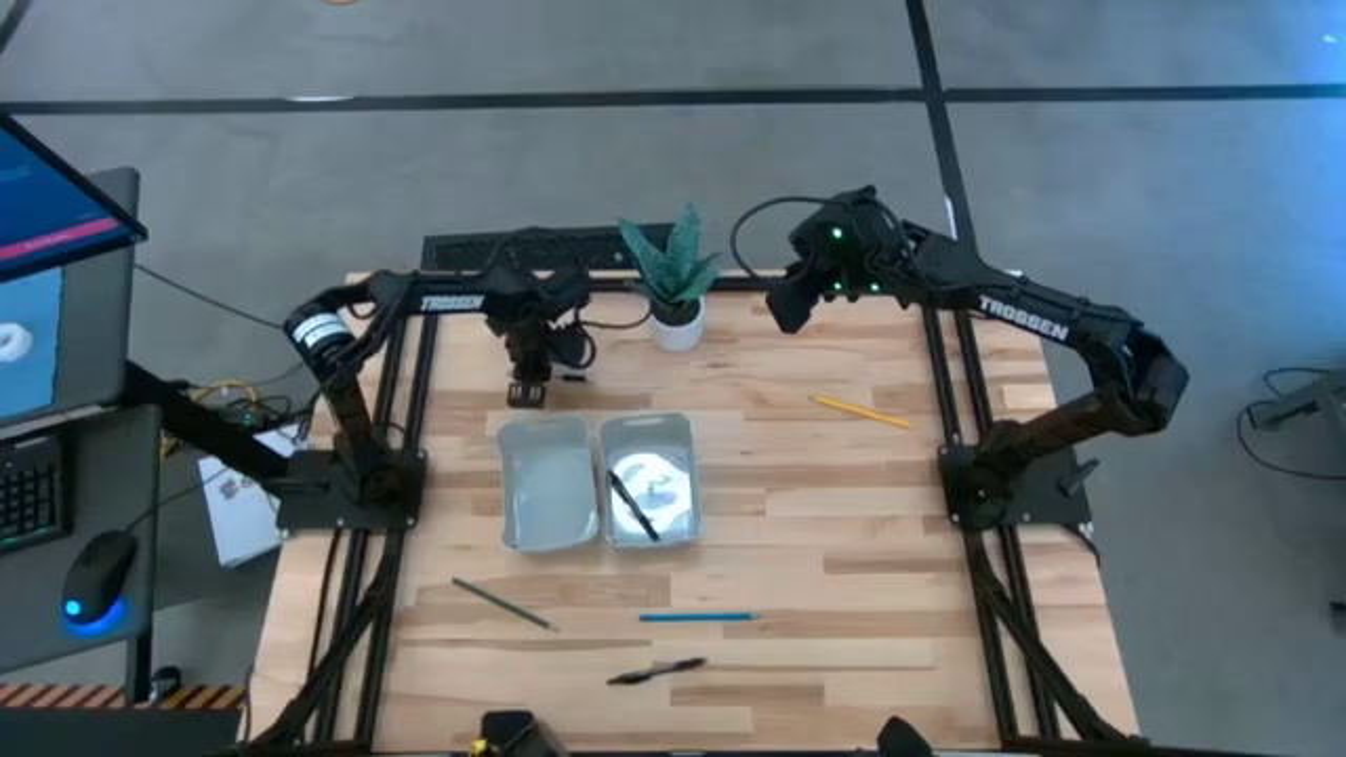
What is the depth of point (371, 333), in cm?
71.7
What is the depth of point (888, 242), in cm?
75.9
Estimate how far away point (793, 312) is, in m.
0.85
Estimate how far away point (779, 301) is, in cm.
84.4
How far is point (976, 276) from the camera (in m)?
0.71
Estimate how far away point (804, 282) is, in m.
0.88
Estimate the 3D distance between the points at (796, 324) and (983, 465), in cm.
33.1
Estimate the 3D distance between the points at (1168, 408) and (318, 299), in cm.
88.5
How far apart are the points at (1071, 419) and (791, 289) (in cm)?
35.5
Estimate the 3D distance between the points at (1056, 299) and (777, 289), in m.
0.32
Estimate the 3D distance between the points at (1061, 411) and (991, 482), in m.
0.16
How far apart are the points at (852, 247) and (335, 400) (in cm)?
62.5
